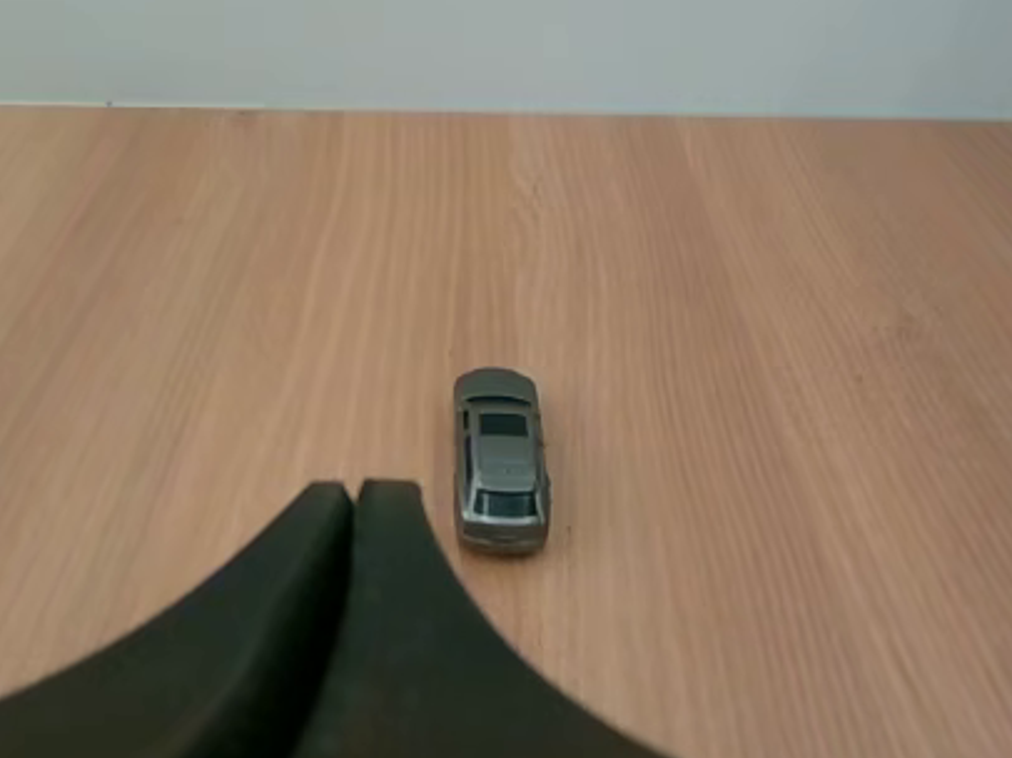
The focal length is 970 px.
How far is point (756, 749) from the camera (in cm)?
22.5
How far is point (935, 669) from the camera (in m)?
0.242
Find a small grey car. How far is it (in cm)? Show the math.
Pixel: (499, 484)
Endpoints: (457, 461), (544, 461)
Span in pixels = 544 - 457 = 87 px
True span ≈ 2.4 cm
Distance = focal length × true span / span in pixels = 970 × 2.4 / 87 = 26.8 cm
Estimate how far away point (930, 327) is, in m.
0.355
